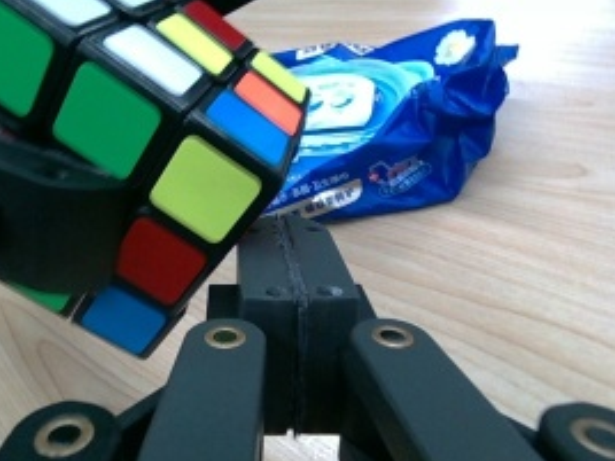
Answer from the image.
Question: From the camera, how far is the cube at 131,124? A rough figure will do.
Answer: The cube at 131,124 sits about 0.07 m away.

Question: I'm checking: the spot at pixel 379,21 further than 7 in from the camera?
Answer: Yes

